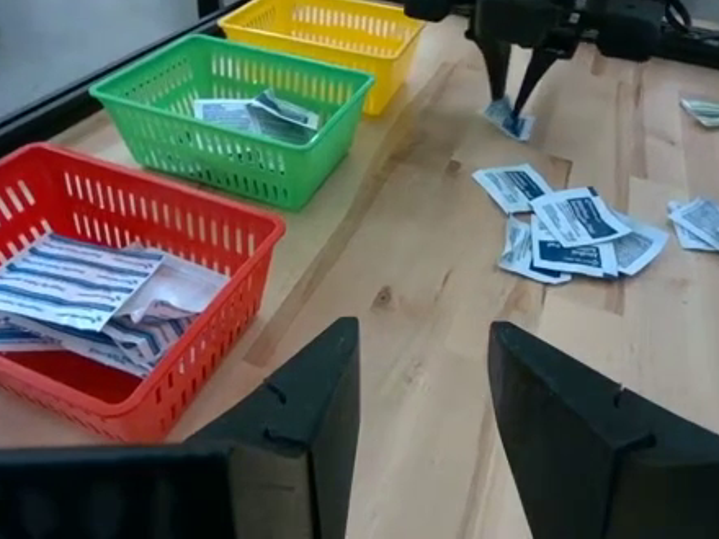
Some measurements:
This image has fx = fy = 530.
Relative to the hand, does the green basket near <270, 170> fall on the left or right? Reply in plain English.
The answer is left.
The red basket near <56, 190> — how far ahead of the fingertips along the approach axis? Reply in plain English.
Looks like 17.8 cm.
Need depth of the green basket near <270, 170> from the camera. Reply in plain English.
It's 31.6 cm away.
